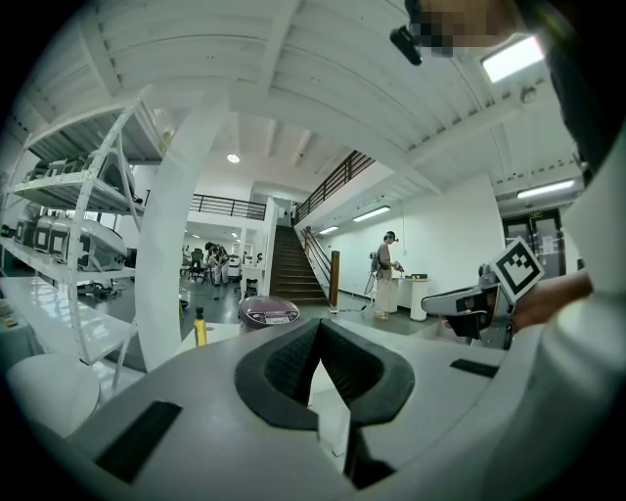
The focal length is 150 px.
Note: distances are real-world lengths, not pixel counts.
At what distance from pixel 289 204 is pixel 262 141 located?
3539 millimetres

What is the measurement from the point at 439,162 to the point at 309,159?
637.3cm

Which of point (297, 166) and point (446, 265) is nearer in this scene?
point (446, 265)

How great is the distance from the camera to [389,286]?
8.872 ft

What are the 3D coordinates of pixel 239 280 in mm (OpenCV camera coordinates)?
(-3019, 1252, 5281)

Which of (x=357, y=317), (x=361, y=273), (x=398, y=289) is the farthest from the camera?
(x=361, y=273)

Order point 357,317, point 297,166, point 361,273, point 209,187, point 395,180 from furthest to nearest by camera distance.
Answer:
point 297,166 > point 209,187 > point 361,273 > point 357,317 > point 395,180

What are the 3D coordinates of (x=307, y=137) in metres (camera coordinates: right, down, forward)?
(-0.374, -4.542, 5.197)

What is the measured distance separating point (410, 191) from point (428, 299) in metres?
3.42

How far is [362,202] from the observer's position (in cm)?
324.7

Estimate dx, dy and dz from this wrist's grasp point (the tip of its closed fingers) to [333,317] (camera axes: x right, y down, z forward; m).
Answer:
(0.282, 1.184, 2.364)

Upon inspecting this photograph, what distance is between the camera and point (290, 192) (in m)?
7.67

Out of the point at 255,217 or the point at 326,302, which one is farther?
the point at 255,217

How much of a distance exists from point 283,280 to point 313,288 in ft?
2.61

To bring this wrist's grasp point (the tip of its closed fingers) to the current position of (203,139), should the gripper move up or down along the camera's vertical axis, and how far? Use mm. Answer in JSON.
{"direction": "up", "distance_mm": 894}

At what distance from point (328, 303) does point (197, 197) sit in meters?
7.10

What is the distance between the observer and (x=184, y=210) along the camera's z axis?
2.680 feet

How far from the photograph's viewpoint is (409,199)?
9.853 ft

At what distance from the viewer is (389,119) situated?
4.250 feet

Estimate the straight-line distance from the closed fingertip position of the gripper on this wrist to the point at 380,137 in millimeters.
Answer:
2238

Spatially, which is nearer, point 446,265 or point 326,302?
point 446,265

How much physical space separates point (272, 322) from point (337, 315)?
2386 mm

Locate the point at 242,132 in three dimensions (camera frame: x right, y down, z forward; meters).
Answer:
(-3.169, -4.921, 4.909)

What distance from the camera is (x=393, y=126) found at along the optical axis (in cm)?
137.7

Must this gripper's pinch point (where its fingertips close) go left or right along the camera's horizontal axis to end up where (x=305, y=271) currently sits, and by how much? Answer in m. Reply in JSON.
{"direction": "left", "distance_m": 0.330}

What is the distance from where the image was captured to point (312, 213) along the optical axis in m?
4.88

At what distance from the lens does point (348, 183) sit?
3063 mm
